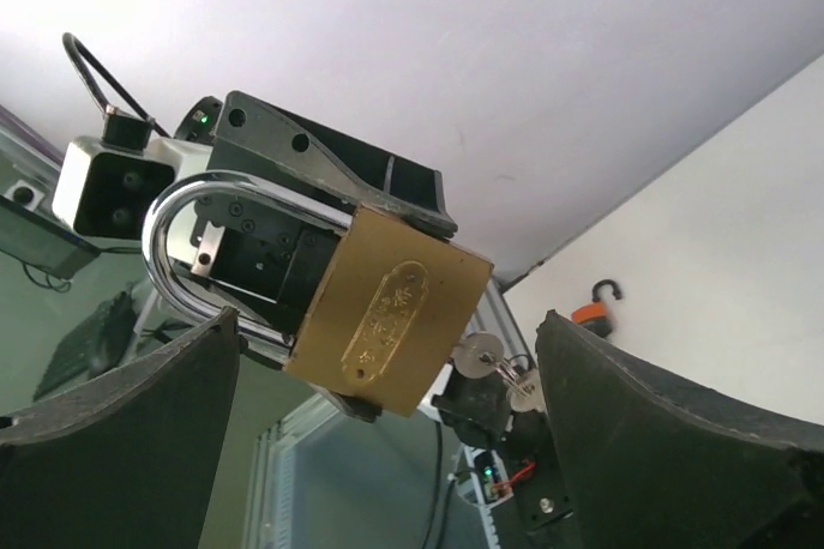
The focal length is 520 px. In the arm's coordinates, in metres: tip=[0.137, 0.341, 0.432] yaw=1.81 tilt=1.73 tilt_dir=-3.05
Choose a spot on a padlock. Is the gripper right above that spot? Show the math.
Padlock: at (403, 284)
Going straight down, the gripper lands: below the image
Error right in the image ≈ 0.000 m
Error up in the image ≈ 0.022 m
Image right, in the arm's axes = (cos(yaw), sin(yaw)) = (cos(1.81), sin(1.81)) = (-0.237, 0.972)
Image up, in the arm's axes = (-sin(yaw), cos(yaw)) = (-0.972, -0.237)
Move = error right * image right + error up * image up = 0.000 * (-0.237, 0.972) + 0.022 * (-0.972, -0.237) = (-0.021, -0.005) m
Goal = tip + move = (0.137, 0.341) + (-0.021, -0.005) = (0.116, 0.336) m
Distance to move = sqrt((-0.021)^2 + (-0.005)^2) = 0.022 m
Lined up (within 0.02 m)? 0.022 >= 0.02, so no
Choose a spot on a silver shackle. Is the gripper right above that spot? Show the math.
Silver shackle: at (227, 182)
Going straight down, the gripper lands: below the image
Error right in the image ≈ -0.020 m
Error up in the image ≈ 0.037 m
Image right, in the arm's axes = (cos(yaw), sin(yaw)) = (cos(1.81), sin(1.81)) = (-0.237, 0.972)
Image up, in the arm's axes = (-sin(yaw), cos(yaw)) = (-0.972, -0.237)
Move = error right * image right + error up * image up = -0.020 * (-0.237, 0.972) + 0.037 * (-0.972, -0.237) = (-0.031, -0.028) m
Goal = tip + move = (0.137, 0.341) + (-0.031, -0.028) = (0.106, 0.313) m
Distance to move = sqrt((-0.031)^2 + (-0.028)^2) = 0.042 m
Lined up (within 0.02 m)? 0.042 >= 0.02, so no
